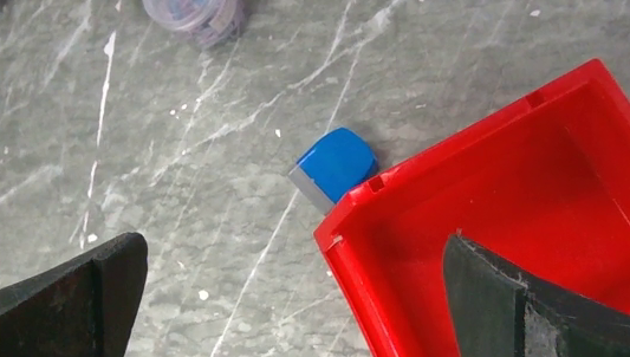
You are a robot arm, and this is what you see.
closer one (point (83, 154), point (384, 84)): point (384, 84)
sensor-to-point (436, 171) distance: 277mm
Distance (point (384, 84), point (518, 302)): 279mm
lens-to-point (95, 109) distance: 432mm
